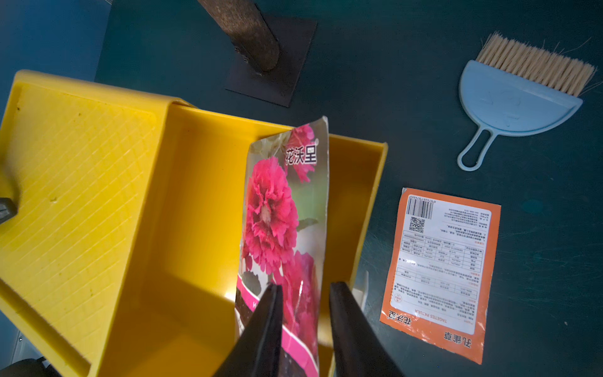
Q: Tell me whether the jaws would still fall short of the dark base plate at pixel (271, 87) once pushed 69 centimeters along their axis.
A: no
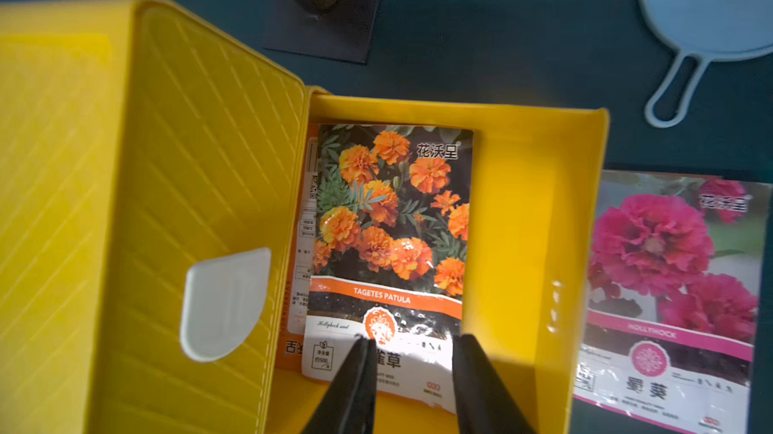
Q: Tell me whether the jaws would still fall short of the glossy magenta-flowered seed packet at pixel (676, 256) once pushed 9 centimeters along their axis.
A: yes
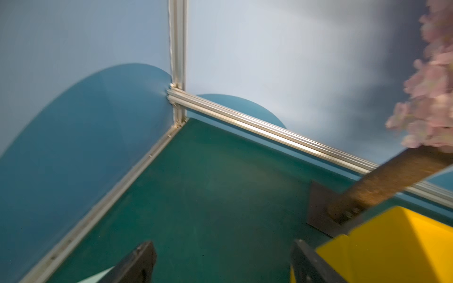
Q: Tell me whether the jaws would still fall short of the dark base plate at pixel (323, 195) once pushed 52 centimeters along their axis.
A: no
